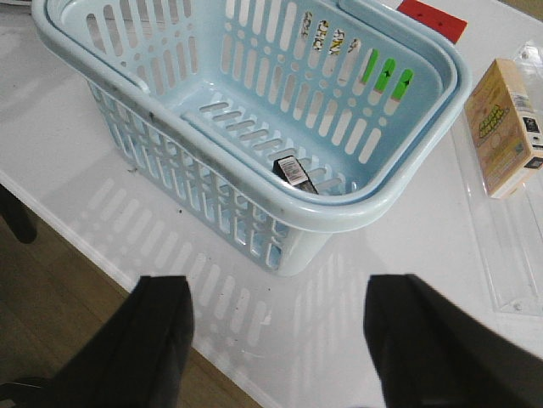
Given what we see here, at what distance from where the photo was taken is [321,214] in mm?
248

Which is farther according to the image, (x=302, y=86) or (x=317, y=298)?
(x=302, y=86)

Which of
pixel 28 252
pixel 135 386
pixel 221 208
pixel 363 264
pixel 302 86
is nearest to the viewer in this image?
pixel 135 386

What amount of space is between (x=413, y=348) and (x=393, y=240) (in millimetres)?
390

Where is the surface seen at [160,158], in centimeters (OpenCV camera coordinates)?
(-9.9, -3.2, 38.2)

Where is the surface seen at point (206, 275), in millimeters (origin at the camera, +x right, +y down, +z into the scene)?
(-61, 80, 411)

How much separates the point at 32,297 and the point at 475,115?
1147 millimetres

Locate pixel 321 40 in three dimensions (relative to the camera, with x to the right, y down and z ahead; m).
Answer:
(0.052, -0.153, 0.419)

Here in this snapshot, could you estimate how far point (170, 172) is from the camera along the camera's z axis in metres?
0.388

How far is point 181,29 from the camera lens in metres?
0.461

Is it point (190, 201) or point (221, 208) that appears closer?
point (221, 208)

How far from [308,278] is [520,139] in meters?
0.275

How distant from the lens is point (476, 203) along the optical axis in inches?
19.85

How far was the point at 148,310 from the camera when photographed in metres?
0.097

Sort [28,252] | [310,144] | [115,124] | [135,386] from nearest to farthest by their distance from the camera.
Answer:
[135,386]
[115,124]
[310,144]
[28,252]

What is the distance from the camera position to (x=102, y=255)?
1.347ft

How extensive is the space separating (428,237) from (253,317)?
218mm

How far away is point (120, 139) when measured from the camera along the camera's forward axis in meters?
0.421

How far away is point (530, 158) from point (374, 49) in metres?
0.207

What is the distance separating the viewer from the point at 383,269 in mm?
441

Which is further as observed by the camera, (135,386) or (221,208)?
(221,208)

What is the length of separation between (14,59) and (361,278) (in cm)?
50.3

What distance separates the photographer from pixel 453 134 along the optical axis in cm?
56.2
